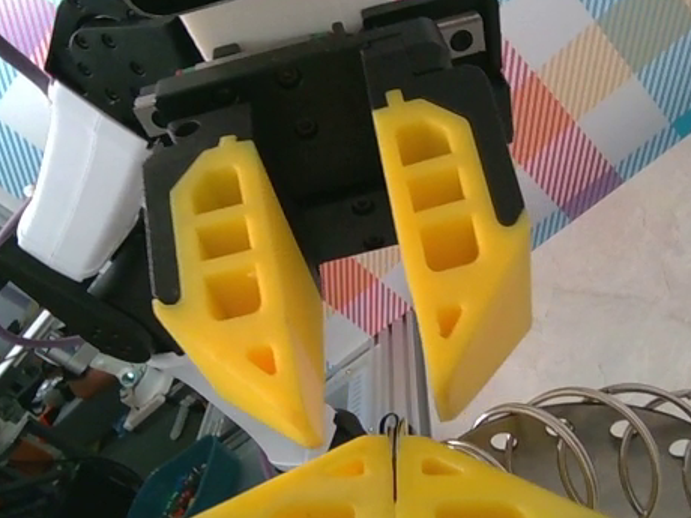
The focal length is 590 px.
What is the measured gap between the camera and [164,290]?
122mm

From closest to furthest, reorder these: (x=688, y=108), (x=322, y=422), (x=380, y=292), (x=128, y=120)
(x=322, y=422) → (x=128, y=120) → (x=688, y=108) → (x=380, y=292)

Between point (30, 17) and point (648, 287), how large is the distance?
74.7cm

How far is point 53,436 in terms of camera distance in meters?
3.54

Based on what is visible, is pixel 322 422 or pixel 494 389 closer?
pixel 322 422

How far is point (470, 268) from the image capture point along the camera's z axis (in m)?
0.11

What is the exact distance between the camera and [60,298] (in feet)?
1.37

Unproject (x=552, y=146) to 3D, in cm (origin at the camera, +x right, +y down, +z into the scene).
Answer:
(26.8, -14.6, 74.5)

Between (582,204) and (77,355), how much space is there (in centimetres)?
85.9

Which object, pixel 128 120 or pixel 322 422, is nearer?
pixel 322 422

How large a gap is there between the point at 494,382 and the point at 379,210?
52.9 cm

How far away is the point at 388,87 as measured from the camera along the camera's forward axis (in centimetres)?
13.3

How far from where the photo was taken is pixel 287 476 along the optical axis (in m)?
0.08

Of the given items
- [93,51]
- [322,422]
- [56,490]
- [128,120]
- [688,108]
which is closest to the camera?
[322,422]

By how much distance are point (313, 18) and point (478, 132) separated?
68mm

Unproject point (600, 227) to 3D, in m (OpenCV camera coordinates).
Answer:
(0.302, -0.038, 0.680)

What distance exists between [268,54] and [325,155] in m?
0.03

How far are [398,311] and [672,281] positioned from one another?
0.43 metres

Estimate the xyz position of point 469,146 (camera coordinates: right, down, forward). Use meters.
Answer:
(0.026, -0.024, 0.122)

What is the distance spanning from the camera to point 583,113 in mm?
720

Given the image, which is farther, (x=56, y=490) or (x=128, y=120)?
(x=56, y=490)

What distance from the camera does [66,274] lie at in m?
0.41

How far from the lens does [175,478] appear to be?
1.07 m
